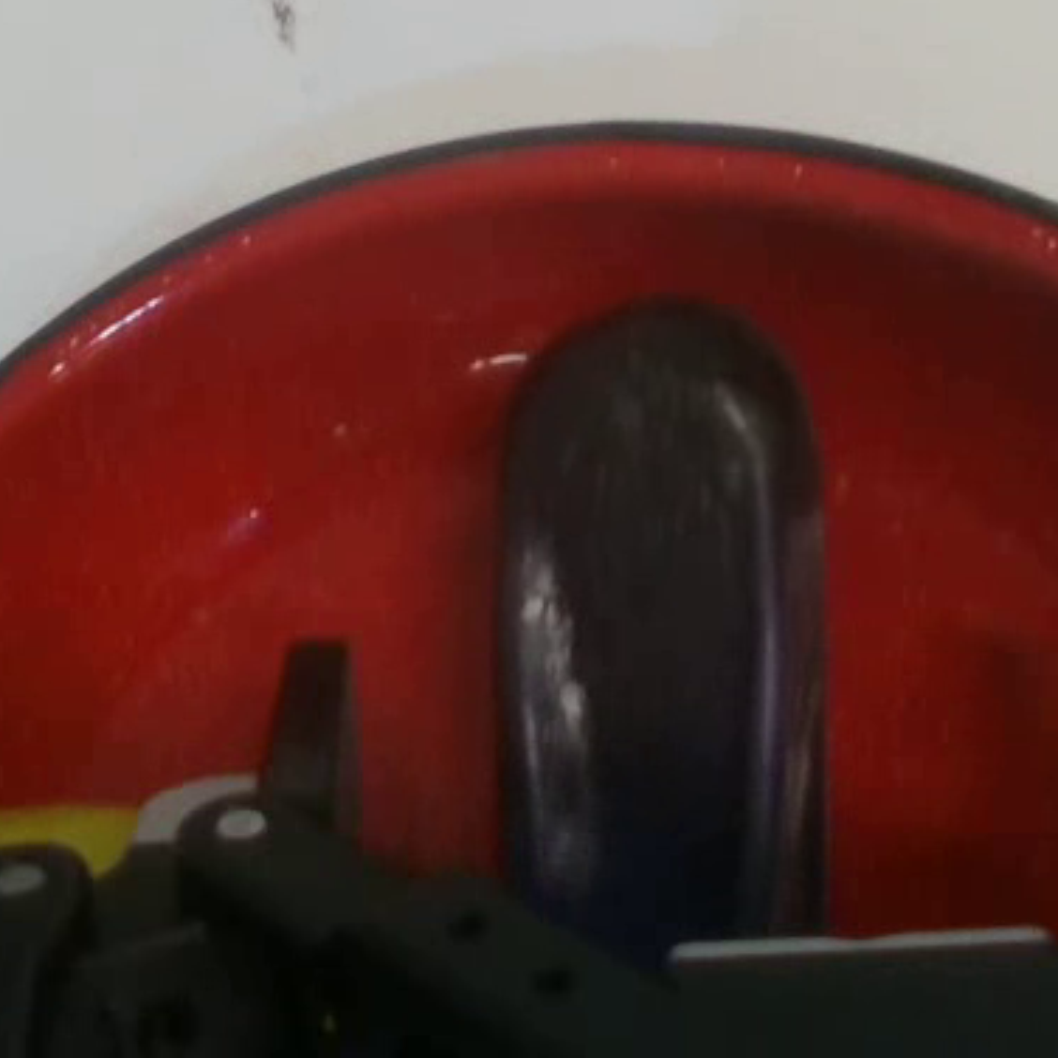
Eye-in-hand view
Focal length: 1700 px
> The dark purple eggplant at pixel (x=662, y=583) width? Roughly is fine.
4 cm.
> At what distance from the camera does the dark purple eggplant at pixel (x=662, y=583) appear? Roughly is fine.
21 cm.
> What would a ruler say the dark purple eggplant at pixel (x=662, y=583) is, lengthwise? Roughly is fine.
8 cm.
